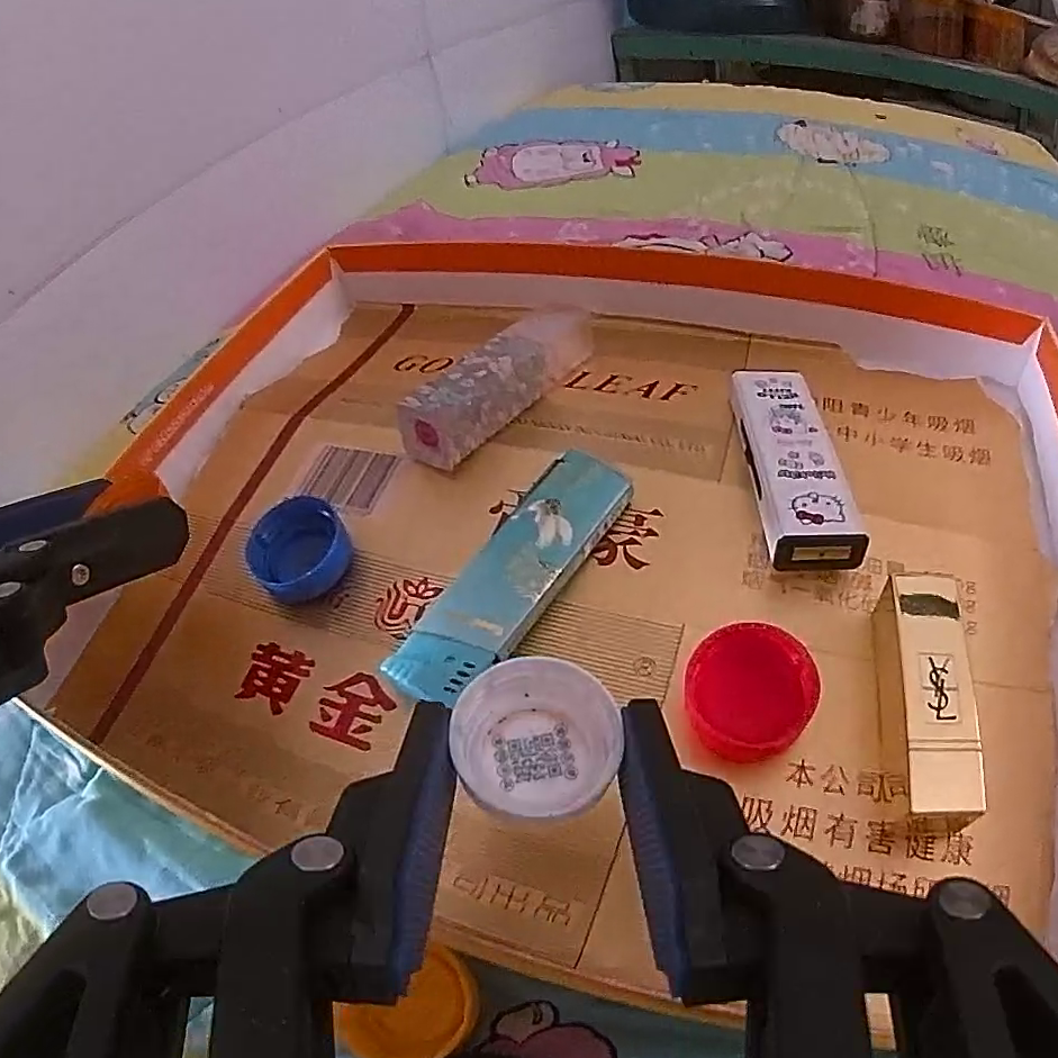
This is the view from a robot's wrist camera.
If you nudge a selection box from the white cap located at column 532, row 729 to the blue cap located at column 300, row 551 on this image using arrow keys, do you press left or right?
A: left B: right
A
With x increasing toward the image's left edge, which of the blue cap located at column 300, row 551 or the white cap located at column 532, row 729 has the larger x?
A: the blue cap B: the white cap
A
